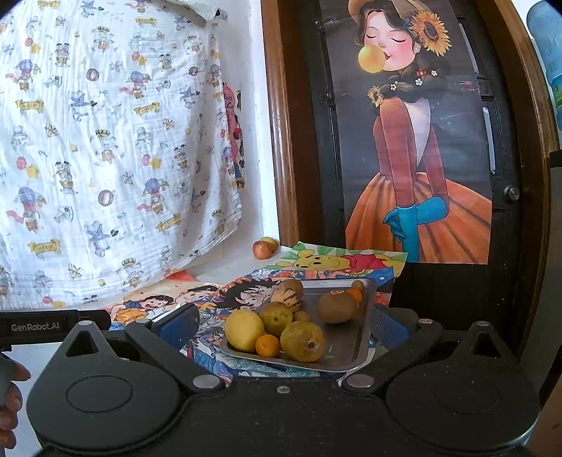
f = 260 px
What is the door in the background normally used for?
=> It is normally used to close off or give access to a room.
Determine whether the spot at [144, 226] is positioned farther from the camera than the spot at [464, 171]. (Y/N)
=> N
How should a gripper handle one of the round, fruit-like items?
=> Grip it gently to avoid bruising it.
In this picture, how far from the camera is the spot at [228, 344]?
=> around 35.6 cm
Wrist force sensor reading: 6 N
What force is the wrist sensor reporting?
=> The wrist sensor is reporting a force of 6 N.
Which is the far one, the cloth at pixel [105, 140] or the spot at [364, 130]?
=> the spot at [364, 130]
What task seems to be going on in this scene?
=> Someone seems to be using a gripper to pick up or sort the round, fruit-like items in and around a tray.
